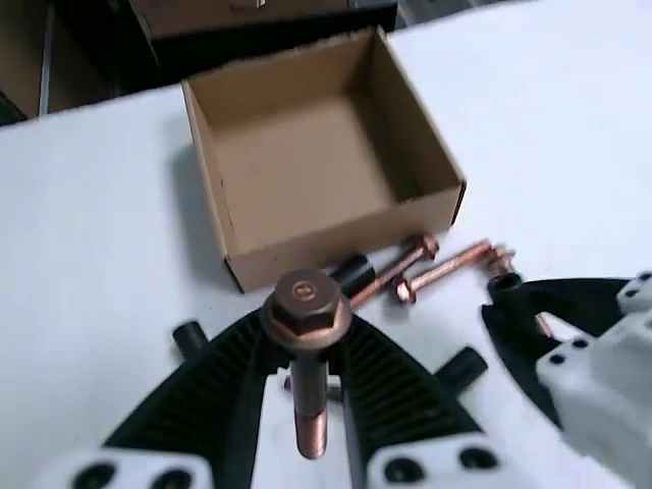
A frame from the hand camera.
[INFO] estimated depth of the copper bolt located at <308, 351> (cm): 11.6
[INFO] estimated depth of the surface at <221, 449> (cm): 8.1
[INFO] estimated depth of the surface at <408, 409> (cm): 9.0
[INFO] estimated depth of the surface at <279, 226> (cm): 34.7
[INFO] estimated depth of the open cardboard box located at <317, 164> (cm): 37.5
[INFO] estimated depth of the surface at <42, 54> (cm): 125.9
